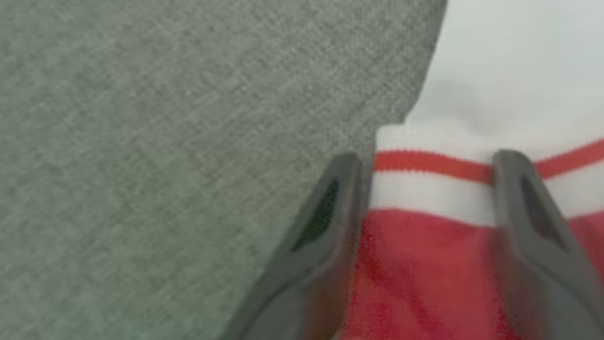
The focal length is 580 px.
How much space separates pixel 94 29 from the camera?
0.118 meters

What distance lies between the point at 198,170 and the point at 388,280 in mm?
40

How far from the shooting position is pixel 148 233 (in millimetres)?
107

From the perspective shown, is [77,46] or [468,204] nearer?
[468,204]

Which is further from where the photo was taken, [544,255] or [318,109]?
[318,109]

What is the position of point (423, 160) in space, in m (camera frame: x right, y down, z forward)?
(0.022, -0.002, 0.101)

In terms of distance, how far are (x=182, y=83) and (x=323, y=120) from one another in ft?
0.090

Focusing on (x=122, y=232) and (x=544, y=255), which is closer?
(x=544, y=255)

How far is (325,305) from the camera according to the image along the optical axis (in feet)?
0.273

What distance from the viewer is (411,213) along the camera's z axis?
98 mm

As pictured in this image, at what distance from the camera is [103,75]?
0.116 metres

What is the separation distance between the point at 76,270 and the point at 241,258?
0.028 metres

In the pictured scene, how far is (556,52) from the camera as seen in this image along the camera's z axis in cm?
10.0

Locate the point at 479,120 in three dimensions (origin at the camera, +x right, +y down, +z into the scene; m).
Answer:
(0.033, -0.009, 0.102)

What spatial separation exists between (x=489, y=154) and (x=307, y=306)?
0.145 ft

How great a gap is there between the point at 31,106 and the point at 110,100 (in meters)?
0.015

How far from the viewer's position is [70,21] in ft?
0.391

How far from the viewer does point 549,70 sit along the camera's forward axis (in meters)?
0.100

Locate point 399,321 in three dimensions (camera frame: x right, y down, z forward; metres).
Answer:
(0.016, 0.026, 0.095)

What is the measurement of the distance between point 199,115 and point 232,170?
0.012 m

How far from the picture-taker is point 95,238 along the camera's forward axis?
0.109 meters
